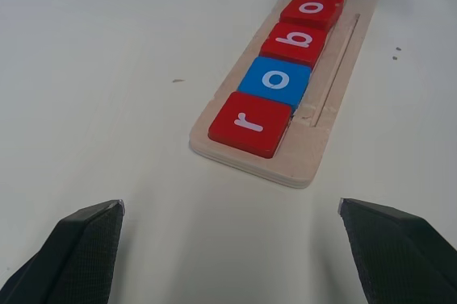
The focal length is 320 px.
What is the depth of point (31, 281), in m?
0.062
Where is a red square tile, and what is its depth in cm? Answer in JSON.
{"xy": [250, 123], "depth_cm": 14.9}
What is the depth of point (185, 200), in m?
0.144
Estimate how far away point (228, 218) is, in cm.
13.8
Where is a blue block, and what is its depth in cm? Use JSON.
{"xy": [274, 79], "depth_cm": 16.6}
